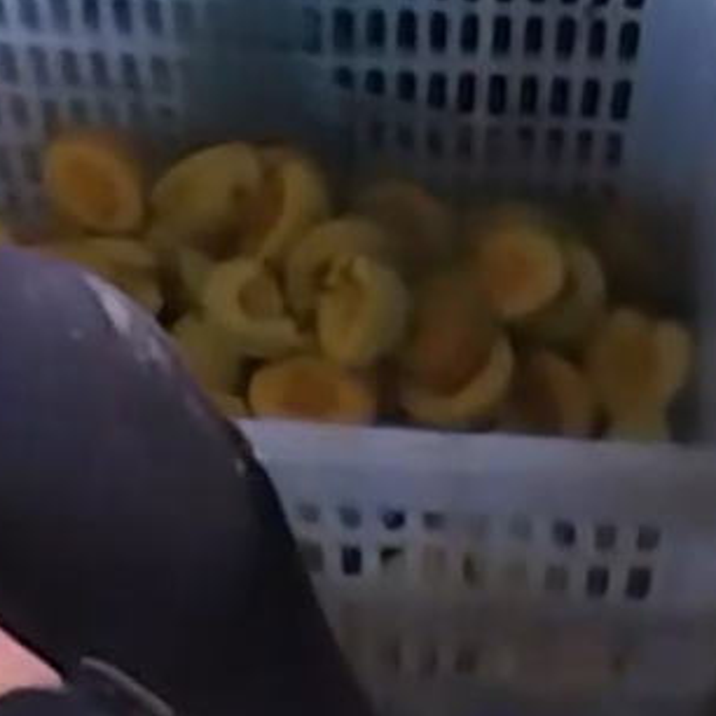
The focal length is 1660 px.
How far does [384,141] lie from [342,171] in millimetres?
34

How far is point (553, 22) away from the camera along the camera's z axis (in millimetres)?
871

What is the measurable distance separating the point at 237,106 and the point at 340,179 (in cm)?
7.3

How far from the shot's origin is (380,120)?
0.932m

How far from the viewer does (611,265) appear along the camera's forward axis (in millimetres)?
973

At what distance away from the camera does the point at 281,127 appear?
3.096ft

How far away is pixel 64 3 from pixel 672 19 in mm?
323

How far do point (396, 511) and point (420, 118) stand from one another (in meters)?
0.372

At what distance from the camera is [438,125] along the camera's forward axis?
0.933 metres

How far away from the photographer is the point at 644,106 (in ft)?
2.968

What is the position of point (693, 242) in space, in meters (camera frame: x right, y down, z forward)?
(0.195, -0.067, 0.955)

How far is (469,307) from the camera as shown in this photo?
0.875 meters

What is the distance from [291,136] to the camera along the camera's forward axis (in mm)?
950

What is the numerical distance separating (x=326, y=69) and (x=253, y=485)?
0.527 metres

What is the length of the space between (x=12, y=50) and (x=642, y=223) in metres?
0.367

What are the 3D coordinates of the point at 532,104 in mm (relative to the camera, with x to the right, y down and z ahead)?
(97, -141, 914)

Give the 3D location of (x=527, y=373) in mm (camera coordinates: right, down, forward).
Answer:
(87, 8, 849)

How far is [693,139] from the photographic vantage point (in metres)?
0.911
